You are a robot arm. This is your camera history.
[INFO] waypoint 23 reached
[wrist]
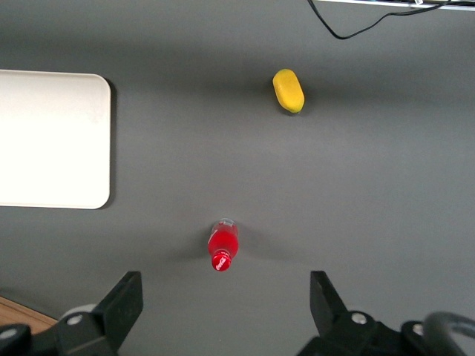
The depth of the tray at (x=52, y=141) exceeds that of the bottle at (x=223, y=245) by 11.9 cm.
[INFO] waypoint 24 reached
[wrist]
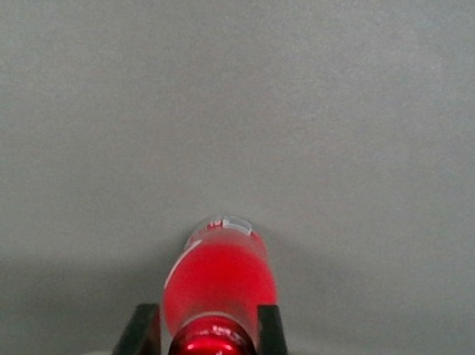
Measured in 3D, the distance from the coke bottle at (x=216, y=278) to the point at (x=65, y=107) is 18.6 cm.
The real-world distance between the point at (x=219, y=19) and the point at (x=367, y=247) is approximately 18.3 cm.
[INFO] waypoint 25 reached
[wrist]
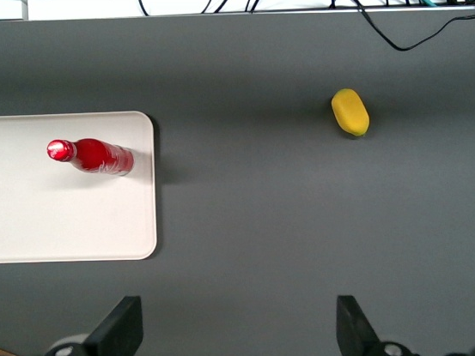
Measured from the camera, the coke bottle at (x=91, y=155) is 48.2 cm away.
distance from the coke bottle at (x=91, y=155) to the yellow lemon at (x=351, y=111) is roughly 40.9 cm
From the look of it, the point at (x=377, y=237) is 57.9 cm from the camera.
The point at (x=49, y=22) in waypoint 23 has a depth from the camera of 55.4 cm.
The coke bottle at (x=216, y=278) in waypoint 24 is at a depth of 19.4 cm.
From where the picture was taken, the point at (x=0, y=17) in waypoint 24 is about 31.7 cm away.
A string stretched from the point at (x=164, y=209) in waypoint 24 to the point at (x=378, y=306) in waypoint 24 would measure 16.0 cm.
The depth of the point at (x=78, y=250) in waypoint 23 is 58.4 cm.
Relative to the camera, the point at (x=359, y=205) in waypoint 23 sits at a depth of 59.9 cm.
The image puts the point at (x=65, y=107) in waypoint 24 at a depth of 32.0 cm.
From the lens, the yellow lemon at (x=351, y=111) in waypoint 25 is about 54.5 cm away.
